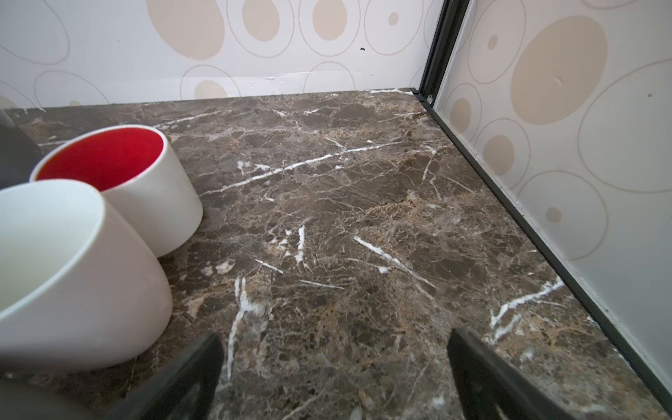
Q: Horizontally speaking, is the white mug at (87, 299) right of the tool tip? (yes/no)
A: no
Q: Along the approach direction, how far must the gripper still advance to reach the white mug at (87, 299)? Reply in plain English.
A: 0.022 m from the fingertips.
